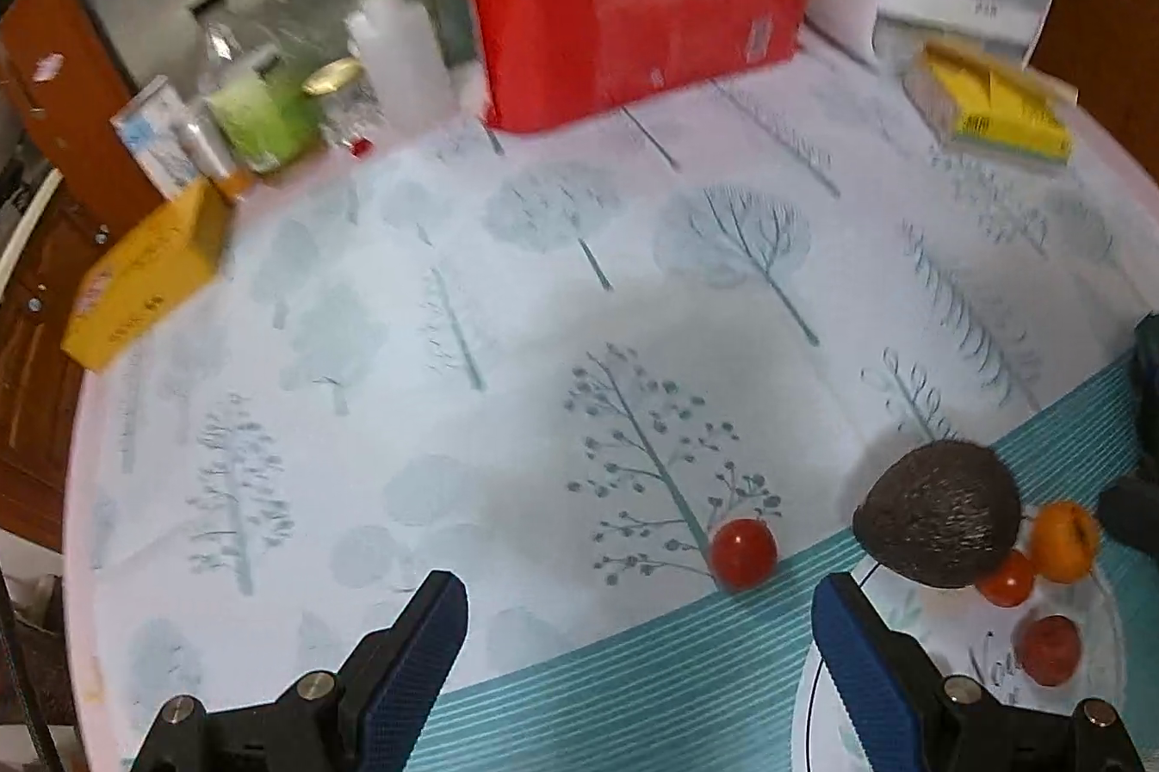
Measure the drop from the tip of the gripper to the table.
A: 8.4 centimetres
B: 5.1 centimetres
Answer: A
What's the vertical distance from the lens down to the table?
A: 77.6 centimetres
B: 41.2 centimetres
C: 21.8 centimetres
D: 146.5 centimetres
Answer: C
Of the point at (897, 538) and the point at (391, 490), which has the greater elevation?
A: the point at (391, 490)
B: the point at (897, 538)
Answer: B
